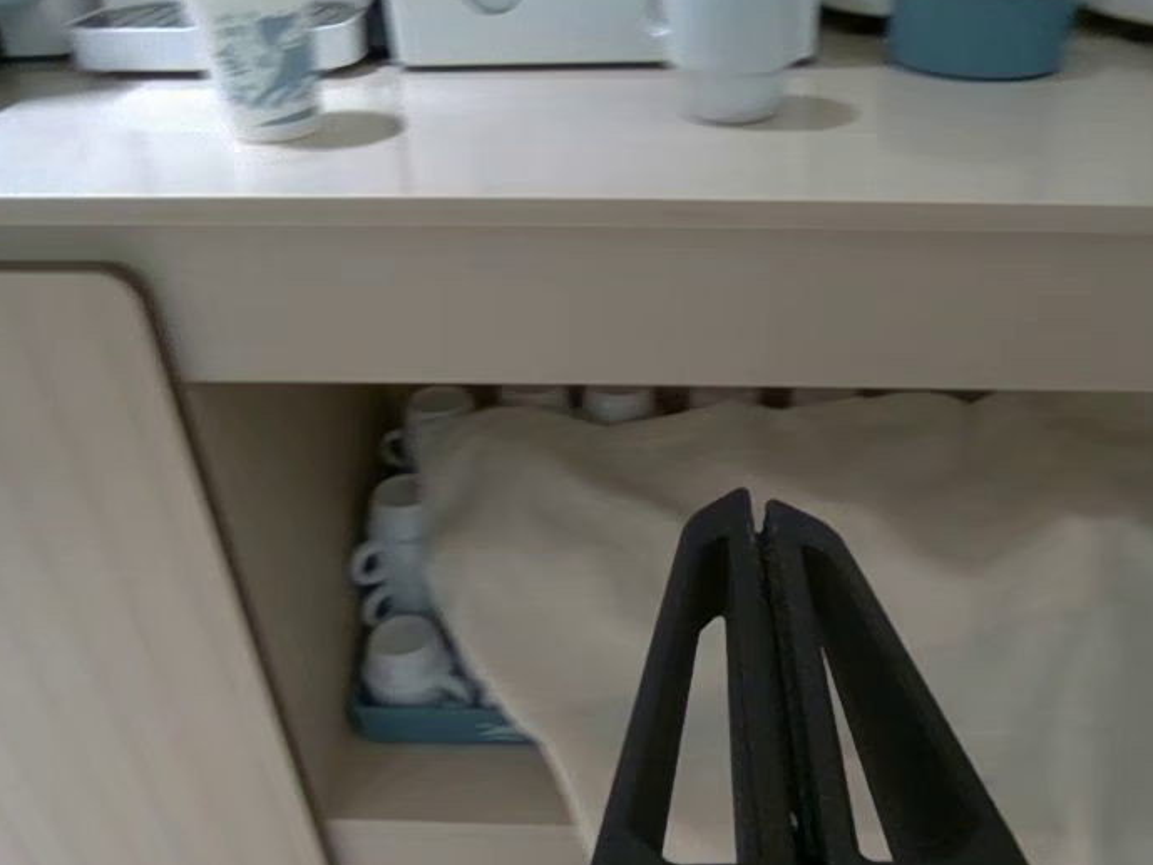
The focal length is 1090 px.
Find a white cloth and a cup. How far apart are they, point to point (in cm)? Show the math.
White cloth: pixel (1083, 531), depth ≈ 80.1 cm
Cup: pixel (710, 54), depth ≈ 60.6 cm
Gap in the image plane ≈ 38.4 cm
Depth gap = 80.1 - 60.6 = 19.5 cm
Distance = √(gap in the image plane² + depth gap²) = √(38.4² + 19.5²) = 43.1 cm
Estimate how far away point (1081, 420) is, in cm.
90.6
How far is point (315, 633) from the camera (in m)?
0.844
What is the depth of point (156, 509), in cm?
66.0
